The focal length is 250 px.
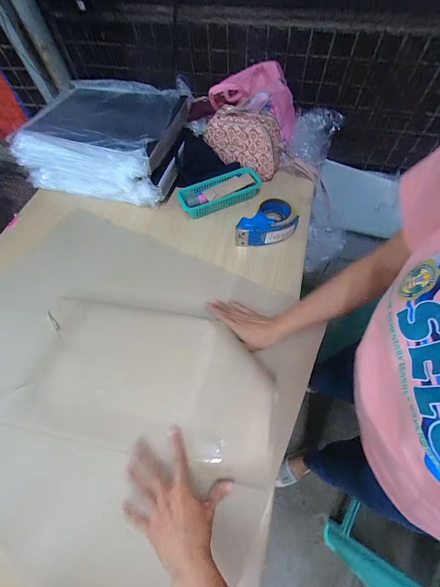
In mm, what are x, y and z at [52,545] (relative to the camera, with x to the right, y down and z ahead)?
(-272, 410, 409)

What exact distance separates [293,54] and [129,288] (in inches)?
32.64

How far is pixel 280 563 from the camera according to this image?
3.532ft

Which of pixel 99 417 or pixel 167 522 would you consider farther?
pixel 99 417

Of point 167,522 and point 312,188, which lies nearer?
point 167,522

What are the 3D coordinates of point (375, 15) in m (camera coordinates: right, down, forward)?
(0.399, -0.709, 0.643)

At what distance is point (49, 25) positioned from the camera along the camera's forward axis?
78.1 centimetres

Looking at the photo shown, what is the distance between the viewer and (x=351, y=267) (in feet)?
1.409

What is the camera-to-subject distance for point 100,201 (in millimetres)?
764

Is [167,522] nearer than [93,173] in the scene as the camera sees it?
Yes

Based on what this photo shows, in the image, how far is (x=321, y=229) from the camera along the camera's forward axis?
80.9cm

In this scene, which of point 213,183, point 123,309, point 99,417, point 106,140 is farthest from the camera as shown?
point 213,183

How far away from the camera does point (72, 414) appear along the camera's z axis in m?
0.444

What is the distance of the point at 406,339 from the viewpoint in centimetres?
22.9

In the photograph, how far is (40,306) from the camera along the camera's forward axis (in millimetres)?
598

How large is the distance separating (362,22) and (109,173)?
30.38 inches

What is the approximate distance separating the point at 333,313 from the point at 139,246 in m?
0.488

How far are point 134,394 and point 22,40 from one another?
1.078 m

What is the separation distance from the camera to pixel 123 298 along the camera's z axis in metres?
0.582

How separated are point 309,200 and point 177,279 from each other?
45.7 cm

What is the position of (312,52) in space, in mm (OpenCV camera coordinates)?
(271, -706, 737)

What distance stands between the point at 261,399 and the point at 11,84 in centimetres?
139.8

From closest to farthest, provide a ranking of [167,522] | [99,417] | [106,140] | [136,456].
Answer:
[167,522]
[136,456]
[99,417]
[106,140]
